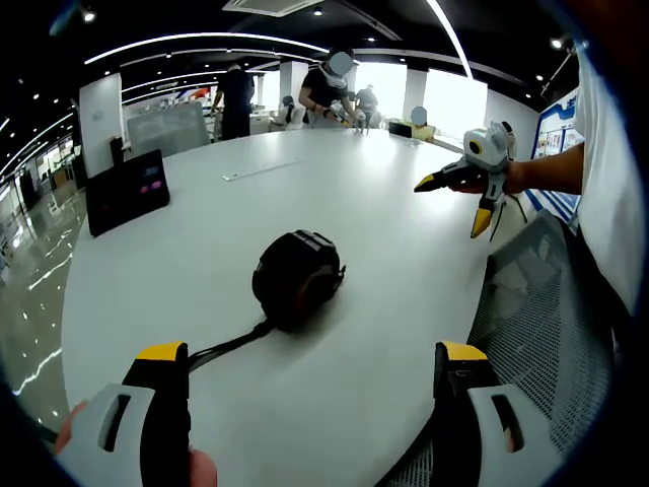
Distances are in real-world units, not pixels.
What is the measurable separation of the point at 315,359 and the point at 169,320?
0.17 meters

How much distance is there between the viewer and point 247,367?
6.68 inches

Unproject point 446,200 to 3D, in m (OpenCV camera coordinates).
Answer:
(0.365, -0.135, 0.526)

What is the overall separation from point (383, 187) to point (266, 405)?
0.54m

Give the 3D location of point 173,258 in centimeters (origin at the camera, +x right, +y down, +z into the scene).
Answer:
(-22.1, 1.6, 27.6)

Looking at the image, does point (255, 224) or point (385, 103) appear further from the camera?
point (385, 103)

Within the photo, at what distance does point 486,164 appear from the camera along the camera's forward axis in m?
0.24

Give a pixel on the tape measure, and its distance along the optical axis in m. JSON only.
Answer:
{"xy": [296, 277], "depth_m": 0.168}

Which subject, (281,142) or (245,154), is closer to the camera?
(245,154)

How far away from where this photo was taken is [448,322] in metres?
0.22

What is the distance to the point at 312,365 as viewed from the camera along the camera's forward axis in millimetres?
179

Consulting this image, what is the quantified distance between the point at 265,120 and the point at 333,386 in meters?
3.69

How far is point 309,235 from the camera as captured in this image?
0.19m

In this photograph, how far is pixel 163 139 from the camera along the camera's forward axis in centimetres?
84.0

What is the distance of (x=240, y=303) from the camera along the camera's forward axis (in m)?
0.23

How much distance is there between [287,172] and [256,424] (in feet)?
1.87

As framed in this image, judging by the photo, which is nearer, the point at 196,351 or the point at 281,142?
the point at 196,351

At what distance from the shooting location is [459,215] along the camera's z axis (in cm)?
46.0
